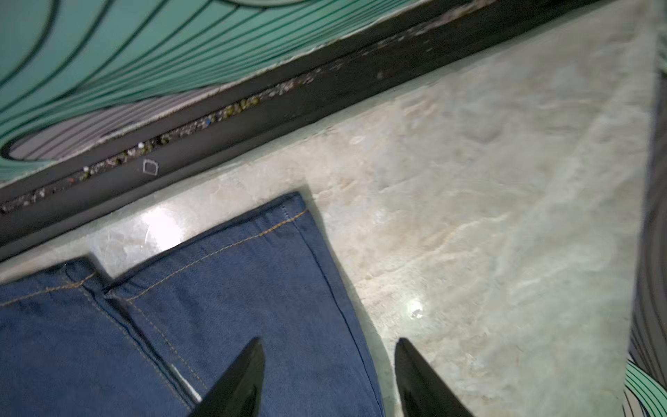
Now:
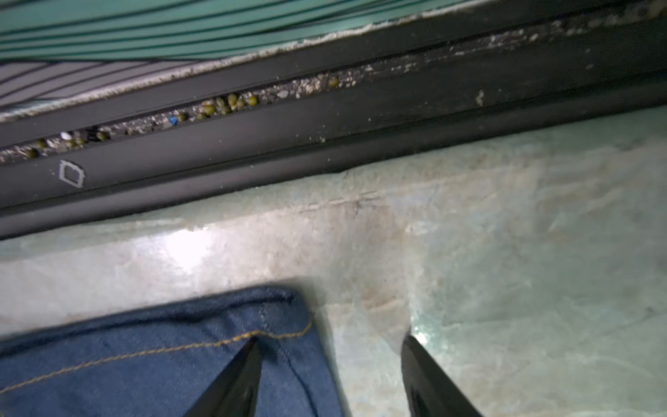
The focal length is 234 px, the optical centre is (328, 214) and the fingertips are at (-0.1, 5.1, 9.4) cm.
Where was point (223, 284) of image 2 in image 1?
[267, 192]
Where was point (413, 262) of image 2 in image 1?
[357, 158]
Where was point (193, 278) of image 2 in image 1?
[252, 192]
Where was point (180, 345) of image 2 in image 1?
[241, 239]
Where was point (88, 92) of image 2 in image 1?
[158, 113]
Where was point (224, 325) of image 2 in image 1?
[264, 221]
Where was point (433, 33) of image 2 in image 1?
[348, 45]
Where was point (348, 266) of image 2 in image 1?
[327, 167]
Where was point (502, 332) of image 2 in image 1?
[408, 187]
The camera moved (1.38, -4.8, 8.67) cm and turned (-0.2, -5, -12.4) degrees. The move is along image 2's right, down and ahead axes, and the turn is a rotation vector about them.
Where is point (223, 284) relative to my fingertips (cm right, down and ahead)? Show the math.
Match in image 1: (267, 192)
Lens distortion: small, but non-square pixels can throw off triangulation
Depth by eye ≈ 8.8 cm
Right of the camera ≈ -4.0 cm
Down from the camera ≈ 2.4 cm
Offset = (right, down, depth) - fingertips = (-4.0, 2.4, 8.8) - (-0.1, 5.1, 9.4) = (-3.9, -2.7, -0.6) cm
Would the fingertips close on that exact spot? no
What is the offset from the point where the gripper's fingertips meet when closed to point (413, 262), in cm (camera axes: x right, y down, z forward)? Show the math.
Match in image 1: (357, 158)
Lens distortion: small, but non-square pixels can throw off triangulation
Depth by eye ≈ 8.3 cm
Right of the camera = (x - centre x) * depth / focal length = (413 - 328) * 8.3 / 234 = 3.0 cm
Down from the camera = (y - centre y) * depth / focal length = (262 - 214) * 8.3 / 234 = 1.7 cm
Offset = (right, down, depth) - fingertips = (3.0, 1.7, 8.3) - (-0.1, 5.1, 9.4) = (3.1, -3.4, -1.1) cm
Would the fingertips close on that exact spot? no
